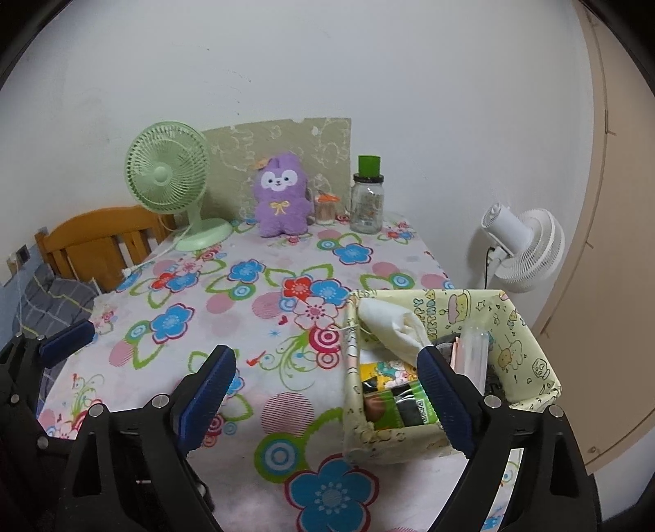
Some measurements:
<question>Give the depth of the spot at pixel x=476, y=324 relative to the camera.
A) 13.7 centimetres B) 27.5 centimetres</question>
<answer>B) 27.5 centimetres</answer>
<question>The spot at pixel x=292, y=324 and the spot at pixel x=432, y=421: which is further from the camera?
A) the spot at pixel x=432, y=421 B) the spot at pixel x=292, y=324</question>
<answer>B) the spot at pixel x=292, y=324</answer>
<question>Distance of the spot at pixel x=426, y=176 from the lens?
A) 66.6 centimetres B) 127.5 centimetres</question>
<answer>A) 66.6 centimetres</answer>
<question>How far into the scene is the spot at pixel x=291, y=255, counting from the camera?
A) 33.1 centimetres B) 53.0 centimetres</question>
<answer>B) 53.0 centimetres</answer>
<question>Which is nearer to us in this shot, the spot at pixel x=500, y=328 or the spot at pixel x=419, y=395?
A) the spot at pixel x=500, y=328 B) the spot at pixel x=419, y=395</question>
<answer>B) the spot at pixel x=419, y=395</answer>
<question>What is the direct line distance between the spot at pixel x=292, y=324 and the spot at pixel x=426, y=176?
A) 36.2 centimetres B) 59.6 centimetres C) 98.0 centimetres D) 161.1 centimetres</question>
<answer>B) 59.6 centimetres</answer>
